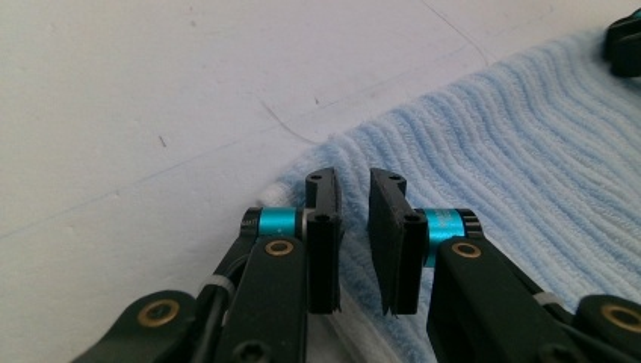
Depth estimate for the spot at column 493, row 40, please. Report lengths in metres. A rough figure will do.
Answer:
0.21 m
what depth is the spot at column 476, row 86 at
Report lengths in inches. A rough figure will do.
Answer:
7 in
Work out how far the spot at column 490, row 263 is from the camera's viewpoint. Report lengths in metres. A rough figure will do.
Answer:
0.06 m
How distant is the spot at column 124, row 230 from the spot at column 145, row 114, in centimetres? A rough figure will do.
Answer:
5 cm
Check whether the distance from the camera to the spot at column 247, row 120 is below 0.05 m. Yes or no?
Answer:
no
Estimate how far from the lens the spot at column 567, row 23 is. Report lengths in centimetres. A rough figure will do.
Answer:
26 cm
